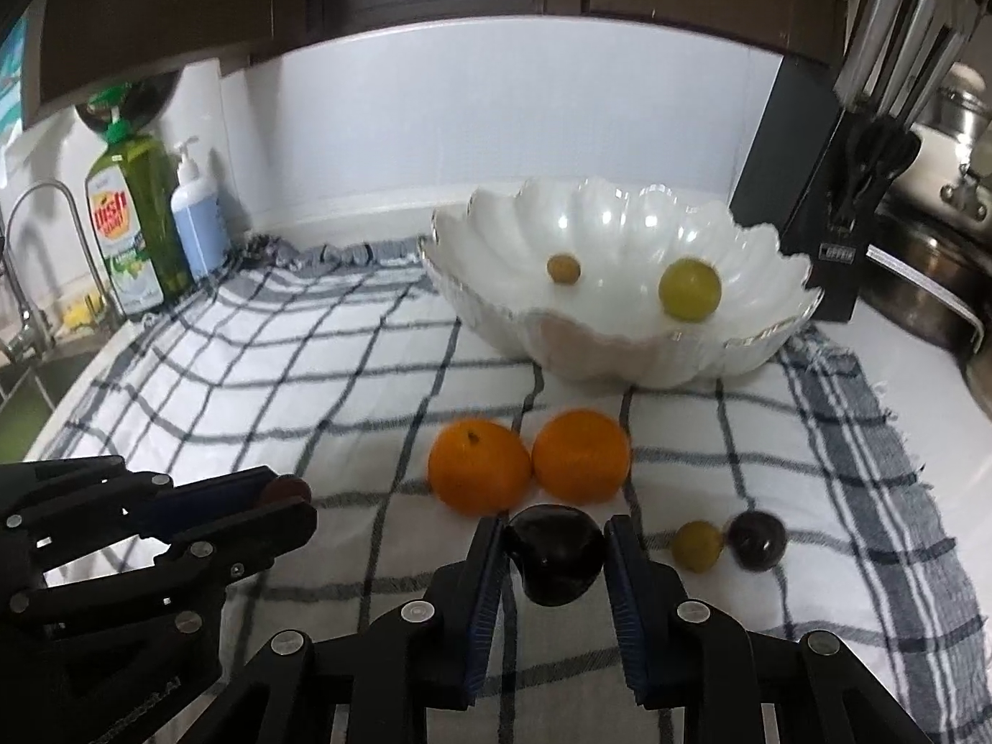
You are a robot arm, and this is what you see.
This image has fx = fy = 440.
From the lens, the checked cloth is about 28 cm away.
Seen from the camera, of the white bowl and the dark plum the further one is the white bowl.
